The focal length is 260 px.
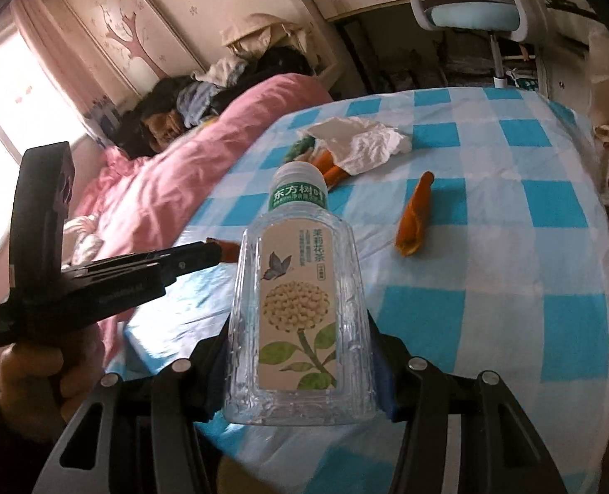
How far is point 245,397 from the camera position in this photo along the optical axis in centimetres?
7.9

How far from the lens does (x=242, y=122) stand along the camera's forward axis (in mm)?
490

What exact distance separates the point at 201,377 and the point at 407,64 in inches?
57.98

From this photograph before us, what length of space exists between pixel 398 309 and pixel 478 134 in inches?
8.51

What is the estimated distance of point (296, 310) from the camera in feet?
0.31

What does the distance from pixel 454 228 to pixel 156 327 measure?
0.31m

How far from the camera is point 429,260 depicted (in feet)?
0.53

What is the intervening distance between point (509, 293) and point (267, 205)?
0.854ft

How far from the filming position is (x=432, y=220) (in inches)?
7.14

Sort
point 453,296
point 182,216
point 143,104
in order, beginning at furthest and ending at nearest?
point 143,104 → point 182,216 → point 453,296

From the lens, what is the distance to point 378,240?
19.4 cm

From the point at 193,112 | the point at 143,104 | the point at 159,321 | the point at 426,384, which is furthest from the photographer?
the point at 143,104

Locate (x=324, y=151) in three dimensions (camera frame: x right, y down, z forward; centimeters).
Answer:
(2.3, -11.2, 28.2)

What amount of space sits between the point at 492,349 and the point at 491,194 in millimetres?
126

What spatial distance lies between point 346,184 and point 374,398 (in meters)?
0.21

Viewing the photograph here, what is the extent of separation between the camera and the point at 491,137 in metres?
0.20

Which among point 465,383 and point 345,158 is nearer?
point 465,383

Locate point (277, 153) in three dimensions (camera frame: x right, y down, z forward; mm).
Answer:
(-41, -145, 376)

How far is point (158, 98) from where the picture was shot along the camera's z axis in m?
1.02

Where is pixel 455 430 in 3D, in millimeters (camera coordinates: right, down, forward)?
(79, 94, 89)

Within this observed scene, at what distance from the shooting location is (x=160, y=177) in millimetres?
498

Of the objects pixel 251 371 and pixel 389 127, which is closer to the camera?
pixel 251 371
